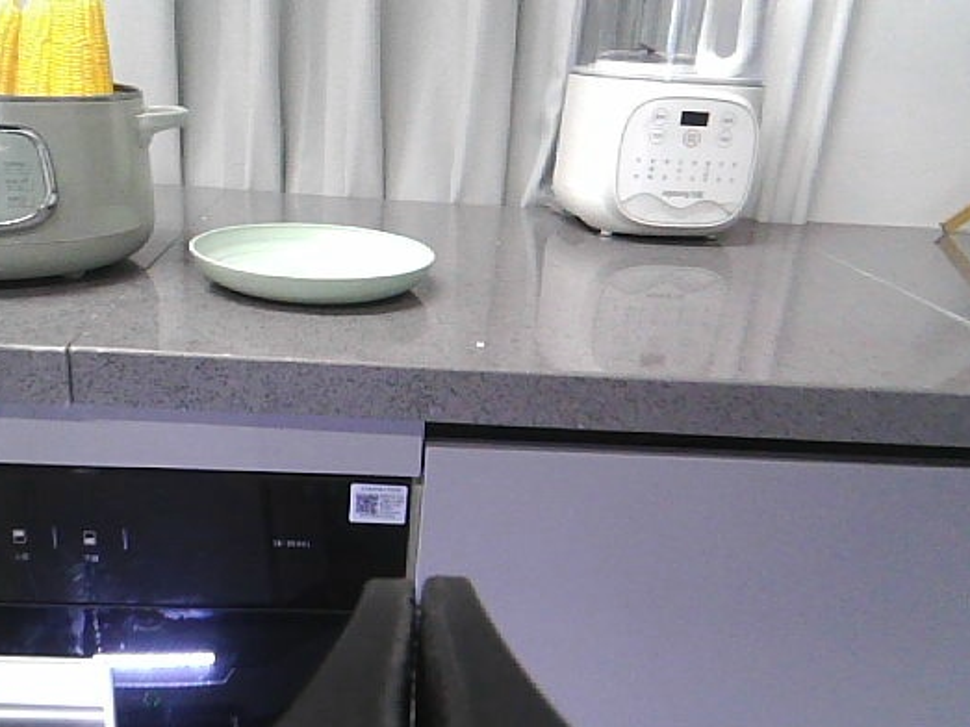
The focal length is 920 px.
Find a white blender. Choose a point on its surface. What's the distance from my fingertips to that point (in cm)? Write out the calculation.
Where the fingertips would meet: pixel (419, 645), depth ≈ 12.0 cm
White blender: pixel (657, 147), depth ≈ 96.4 cm
Forward = object depth - fingertip depth = 96.4 - 12.0 = 84.4 cm
Right of the fingertips ≈ 24.8 cm
Down from the fingertips ≈ -31.0 cm
Distance = √(forward² + right² + down²) = √(84.4² + 24.8² + (-31.0)²) = 93.3 cm
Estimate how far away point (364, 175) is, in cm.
117.2
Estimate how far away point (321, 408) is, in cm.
60.2
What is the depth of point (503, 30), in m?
1.11
